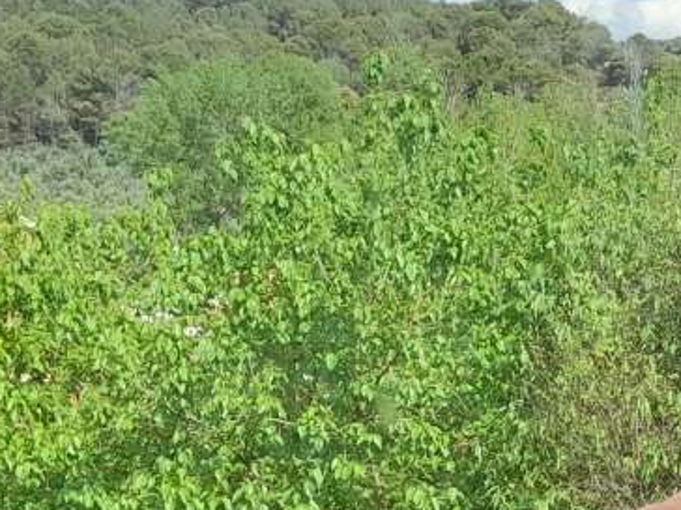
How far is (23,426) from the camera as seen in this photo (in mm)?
7709

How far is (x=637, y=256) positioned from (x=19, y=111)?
18.4 m

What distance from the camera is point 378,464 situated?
23.8 ft

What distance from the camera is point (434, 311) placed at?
24.8 ft

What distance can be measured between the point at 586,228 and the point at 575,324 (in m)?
0.60

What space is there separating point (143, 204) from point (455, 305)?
181 centimetres

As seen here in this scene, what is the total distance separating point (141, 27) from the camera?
2615 centimetres

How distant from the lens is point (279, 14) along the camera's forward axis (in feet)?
83.7

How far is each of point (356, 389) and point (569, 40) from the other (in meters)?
15.8

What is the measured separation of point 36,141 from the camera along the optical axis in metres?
25.1

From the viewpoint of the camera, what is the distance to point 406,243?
25.1 ft

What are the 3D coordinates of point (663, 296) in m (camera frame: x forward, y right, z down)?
(7.58, 1.31, 0.17)

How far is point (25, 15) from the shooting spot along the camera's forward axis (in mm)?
26468

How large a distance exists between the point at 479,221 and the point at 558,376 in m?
0.87

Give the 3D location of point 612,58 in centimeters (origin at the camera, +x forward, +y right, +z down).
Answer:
(2038, 297, -214)

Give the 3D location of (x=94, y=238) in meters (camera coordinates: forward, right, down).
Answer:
(8.28, -1.04, -0.07)

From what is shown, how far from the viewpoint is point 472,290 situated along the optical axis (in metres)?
7.53
